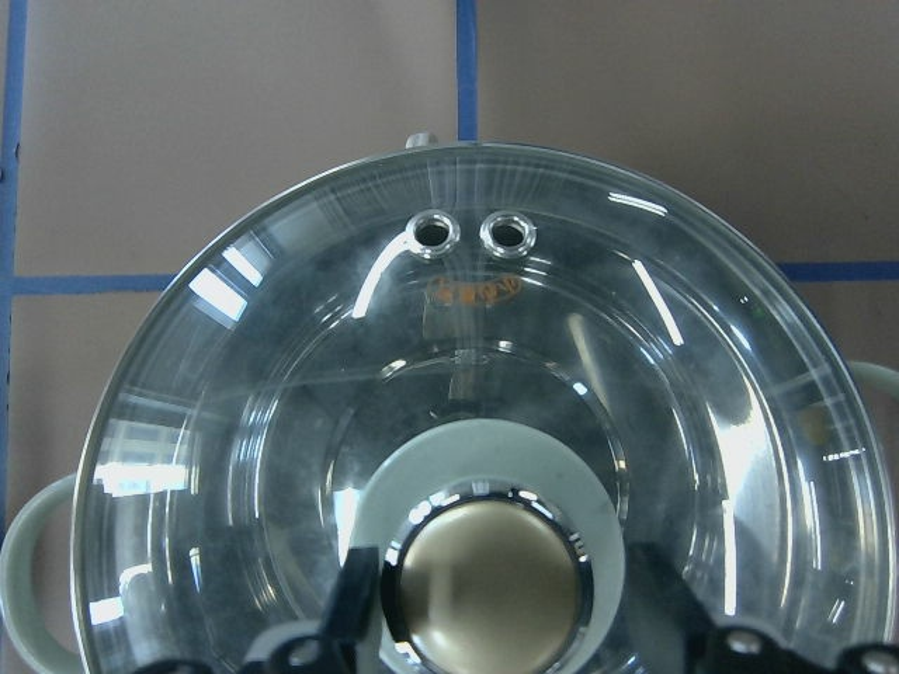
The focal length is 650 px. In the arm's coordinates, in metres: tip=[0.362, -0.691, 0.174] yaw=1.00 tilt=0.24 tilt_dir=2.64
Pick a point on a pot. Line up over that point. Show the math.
Pot: at (503, 368)
Where the gripper would land: (502, 576)
Gap right in the image: about 0.005 m
Gap up in the image: about 0.055 m
Image right, in the arm's axes = (cos(yaw), sin(yaw)) = (cos(1.00), sin(1.00)) = (0.540, 0.841)
Image up, in the arm's axes = (-sin(yaw), cos(yaw)) = (-0.841, 0.540)
Move = gap right * image right + gap up * image up = 0.005 * (0.540, 0.841) + 0.055 * (-0.841, 0.540) = (-0.044, 0.034) m
Goal = tip + move = (0.362, -0.691) + (-0.044, 0.034) = (0.318, -0.657) m
Distance to move = sqrt((-0.044)^2 + 0.034^2) = 0.056 m
Already lined up (within 0.02 m)? 0.056 >= 0.02, so no
